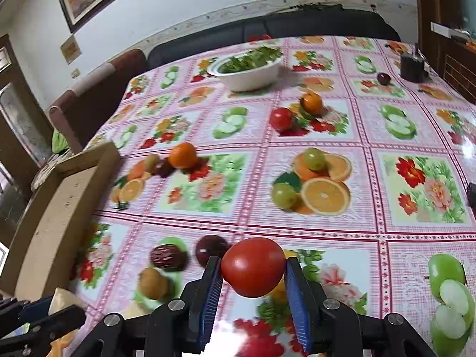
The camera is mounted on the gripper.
**Question:** Relative to the small dark fruit @ (384, 79), does the tomato @ (253, 266) belong to the background or the foreground of the shot?
**Answer:** the foreground

**Question:** Which direction, left or right, would the tomato @ (253, 266) need to go to end up on the other side of the small dark fruit @ (384, 79) as seen by the camera?
**Answer:** right

**Question:** A card covers exactly one half of the image, left or right. Which half must it be if the small dark fruit @ (384, 79) is showing?
**Answer:** left

